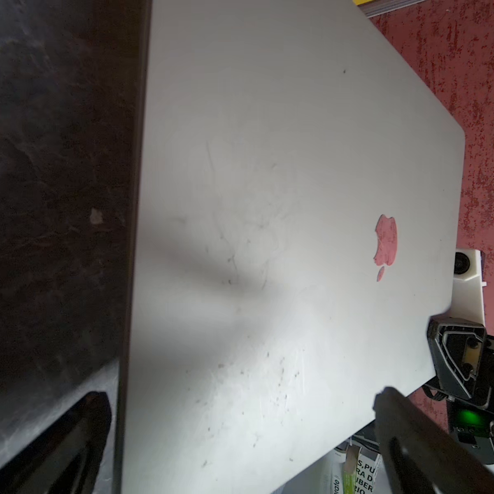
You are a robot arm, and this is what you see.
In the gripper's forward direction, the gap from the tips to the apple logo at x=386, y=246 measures 4.4 inches.
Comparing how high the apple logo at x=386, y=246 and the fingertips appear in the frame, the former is higher.
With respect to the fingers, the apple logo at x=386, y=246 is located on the right.
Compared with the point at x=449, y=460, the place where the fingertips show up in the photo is higher.
